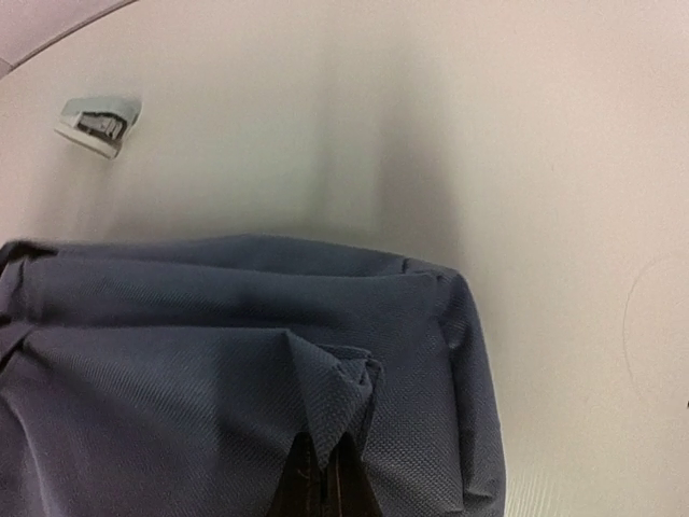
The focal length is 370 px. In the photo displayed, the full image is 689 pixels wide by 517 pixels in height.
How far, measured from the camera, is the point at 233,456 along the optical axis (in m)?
0.150

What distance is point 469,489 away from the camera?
15.5cm

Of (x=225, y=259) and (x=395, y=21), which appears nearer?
(x=225, y=259)

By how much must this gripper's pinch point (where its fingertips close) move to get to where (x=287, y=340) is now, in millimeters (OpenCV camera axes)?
(-25, -14, 72)

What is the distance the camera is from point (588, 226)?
192 mm

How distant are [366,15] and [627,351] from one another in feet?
1.008

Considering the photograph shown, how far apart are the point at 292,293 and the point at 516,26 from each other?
261 millimetres

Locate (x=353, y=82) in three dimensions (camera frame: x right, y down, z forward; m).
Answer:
(0.012, -0.126, 0.245)

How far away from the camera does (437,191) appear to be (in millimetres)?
217

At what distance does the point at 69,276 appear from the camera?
18.9cm

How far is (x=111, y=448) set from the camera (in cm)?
14.8

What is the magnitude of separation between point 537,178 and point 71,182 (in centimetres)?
39.6

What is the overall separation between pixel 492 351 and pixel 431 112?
0.156 meters

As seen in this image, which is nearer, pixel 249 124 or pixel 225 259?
pixel 225 259

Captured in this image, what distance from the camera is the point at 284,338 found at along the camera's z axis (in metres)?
0.167

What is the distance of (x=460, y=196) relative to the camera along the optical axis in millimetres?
214

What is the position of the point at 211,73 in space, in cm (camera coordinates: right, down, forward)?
(-10.7, -15.8, 27.8)

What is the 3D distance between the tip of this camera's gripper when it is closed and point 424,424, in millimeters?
68

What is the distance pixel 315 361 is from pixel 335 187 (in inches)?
4.69

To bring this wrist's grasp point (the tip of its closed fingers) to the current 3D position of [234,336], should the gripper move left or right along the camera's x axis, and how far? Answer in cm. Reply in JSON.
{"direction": "left", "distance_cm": 5.1}

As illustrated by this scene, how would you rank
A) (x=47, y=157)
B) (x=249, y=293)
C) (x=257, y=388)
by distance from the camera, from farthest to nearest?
(x=47, y=157) > (x=249, y=293) > (x=257, y=388)

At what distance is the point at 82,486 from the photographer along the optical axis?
13.8 centimetres

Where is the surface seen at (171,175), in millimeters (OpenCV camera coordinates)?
(-128, -65, 264)

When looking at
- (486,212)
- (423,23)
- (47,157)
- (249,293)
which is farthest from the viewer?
(47,157)

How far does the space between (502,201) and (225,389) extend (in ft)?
0.606

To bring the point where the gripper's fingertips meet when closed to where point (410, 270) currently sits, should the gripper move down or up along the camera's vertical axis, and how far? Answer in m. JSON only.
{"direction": "up", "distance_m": 0.045}

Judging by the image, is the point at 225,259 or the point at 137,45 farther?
the point at 137,45
